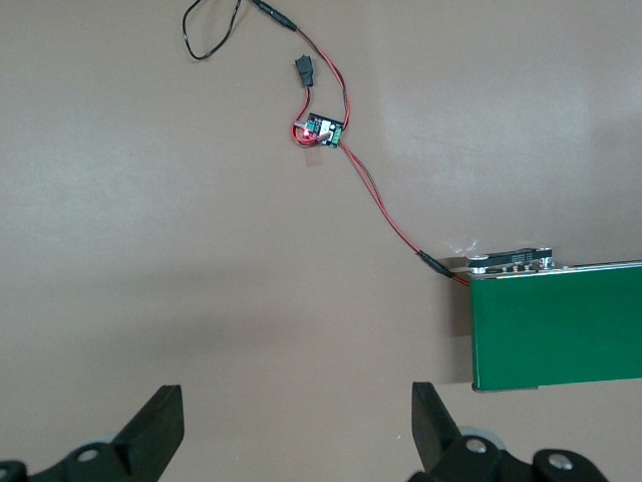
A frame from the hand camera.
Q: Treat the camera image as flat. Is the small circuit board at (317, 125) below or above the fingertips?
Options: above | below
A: above
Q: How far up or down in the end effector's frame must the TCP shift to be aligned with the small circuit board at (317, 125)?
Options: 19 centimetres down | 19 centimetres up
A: 19 centimetres up
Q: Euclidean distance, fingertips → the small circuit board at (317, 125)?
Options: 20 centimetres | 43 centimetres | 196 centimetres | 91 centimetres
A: 43 centimetres
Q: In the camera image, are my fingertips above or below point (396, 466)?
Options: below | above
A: above
